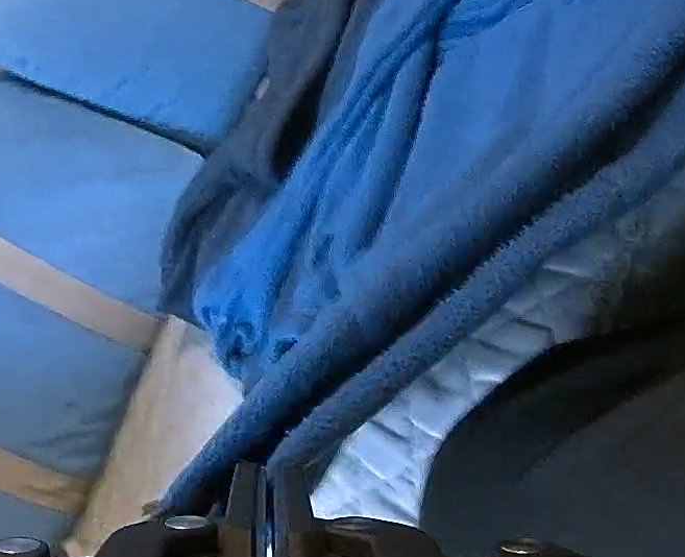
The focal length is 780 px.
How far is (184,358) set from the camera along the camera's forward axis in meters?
0.709

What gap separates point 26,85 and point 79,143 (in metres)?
0.105

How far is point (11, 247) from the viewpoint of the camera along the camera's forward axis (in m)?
0.753

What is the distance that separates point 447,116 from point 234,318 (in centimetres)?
21.2

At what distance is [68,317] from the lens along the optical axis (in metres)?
0.763

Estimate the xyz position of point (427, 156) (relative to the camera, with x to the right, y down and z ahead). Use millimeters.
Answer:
(46, -65, 410)

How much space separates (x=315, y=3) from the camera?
0.596 meters

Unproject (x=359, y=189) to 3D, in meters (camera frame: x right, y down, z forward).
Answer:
(0.010, -0.053, 0.458)

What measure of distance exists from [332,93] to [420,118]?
0.130 metres

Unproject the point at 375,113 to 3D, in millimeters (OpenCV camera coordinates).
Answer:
(21, -101, 466)

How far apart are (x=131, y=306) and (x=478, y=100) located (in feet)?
1.640

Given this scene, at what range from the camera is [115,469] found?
30.39 inches

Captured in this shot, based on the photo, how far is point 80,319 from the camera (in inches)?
30.17

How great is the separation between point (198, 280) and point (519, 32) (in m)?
0.358

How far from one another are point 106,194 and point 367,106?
39.6cm

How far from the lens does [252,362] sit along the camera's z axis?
51.1 cm

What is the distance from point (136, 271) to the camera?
0.780m

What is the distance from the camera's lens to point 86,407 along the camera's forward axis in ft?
2.556
